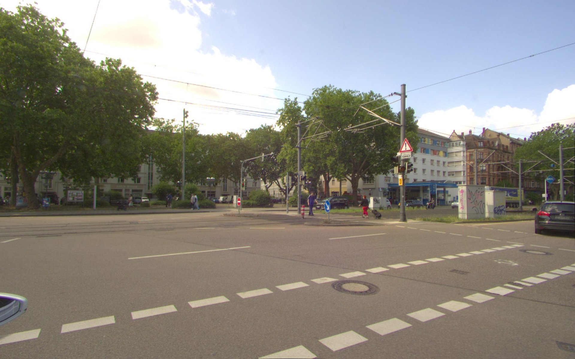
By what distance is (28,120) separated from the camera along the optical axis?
1002 inches

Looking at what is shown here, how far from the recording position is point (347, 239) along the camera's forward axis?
10.2 metres

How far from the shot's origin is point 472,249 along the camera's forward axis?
896 centimetres

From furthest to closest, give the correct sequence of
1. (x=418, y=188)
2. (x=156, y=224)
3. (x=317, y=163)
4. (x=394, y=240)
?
(x=418, y=188)
(x=317, y=163)
(x=156, y=224)
(x=394, y=240)

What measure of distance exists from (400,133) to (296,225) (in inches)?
1733

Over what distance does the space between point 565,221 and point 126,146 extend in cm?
3380

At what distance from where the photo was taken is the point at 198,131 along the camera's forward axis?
64755 millimetres

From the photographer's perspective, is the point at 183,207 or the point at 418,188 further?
the point at 418,188

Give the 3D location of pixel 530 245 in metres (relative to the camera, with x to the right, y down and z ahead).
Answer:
(8.33, 1.99, 10.09)

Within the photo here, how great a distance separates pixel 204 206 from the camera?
35884 millimetres

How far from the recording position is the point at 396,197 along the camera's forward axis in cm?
7312

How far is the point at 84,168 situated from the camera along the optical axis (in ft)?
122

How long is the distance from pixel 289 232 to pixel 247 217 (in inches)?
324

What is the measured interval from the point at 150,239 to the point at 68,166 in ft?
120

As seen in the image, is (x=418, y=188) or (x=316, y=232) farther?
(x=418, y=188)

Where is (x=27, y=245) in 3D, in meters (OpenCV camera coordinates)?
(-7.14, 1.59, 8.05)

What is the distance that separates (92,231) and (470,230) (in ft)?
53.1

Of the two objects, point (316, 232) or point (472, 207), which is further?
point (472, 207)

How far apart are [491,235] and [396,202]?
6327 cm

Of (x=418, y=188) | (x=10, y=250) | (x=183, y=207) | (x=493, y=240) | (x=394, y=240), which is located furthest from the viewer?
(x=418, y=188)

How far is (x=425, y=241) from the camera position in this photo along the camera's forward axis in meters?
10.2

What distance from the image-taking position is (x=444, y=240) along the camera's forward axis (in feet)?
34.3

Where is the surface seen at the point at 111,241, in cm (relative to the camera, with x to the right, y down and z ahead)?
(-532, 165, 888)
